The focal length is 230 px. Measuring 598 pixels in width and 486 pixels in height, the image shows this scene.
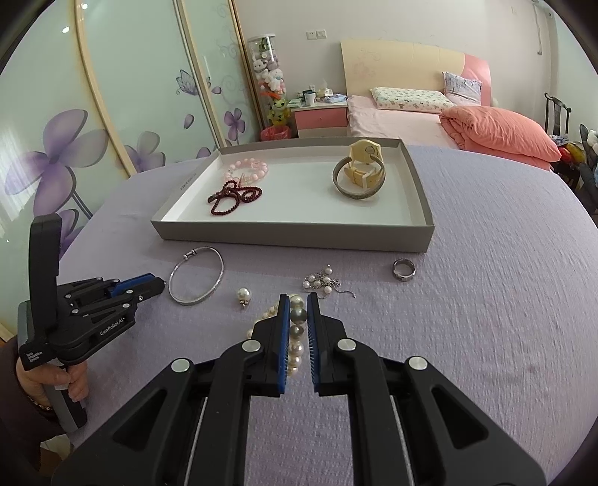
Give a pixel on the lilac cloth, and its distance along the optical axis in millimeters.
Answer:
(486, 299), 151 millimeters

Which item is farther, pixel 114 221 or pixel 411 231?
pixel 114 221

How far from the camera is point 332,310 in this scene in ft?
0.590

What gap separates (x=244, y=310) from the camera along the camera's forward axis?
0.630 feet

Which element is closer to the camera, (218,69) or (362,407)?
(362,407)

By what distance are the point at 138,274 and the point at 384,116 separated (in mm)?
1599

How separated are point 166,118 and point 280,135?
3.408 feet

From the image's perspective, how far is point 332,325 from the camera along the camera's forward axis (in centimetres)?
9.3

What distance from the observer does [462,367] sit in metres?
0.121

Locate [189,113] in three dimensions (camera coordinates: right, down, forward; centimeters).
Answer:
(-66.2, -78.8, 112.6)

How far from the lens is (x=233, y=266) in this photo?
0.229 metres

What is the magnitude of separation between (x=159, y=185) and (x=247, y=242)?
0.325 meters

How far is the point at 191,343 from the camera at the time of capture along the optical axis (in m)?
0.174

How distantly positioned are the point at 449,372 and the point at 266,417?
13.6 centimetres

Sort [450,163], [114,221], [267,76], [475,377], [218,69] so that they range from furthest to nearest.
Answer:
1. [267,76]
2. [218,69]
3. [114,221]
4. [450,163]
5. [475,377]

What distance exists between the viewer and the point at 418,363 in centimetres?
6.4

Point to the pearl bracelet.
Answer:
[295,337]

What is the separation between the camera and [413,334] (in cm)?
15.1

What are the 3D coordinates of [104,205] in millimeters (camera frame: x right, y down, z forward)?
(-521, -100, 449)
